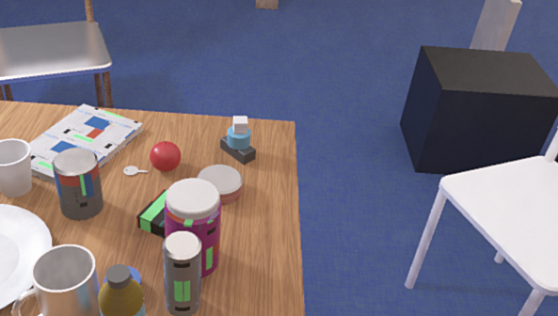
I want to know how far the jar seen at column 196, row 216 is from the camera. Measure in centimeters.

Roughly 78 cm.

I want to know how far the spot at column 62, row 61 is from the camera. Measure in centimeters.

Roughly 197 cm.

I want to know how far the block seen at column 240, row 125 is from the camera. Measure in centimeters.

Roughly 107 cm.

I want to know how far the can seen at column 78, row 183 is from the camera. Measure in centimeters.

Roughly 88 cm.

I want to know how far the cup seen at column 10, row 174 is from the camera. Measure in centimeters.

Roughly 92 cm.

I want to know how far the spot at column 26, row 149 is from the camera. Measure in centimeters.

Roughly 96 cm.

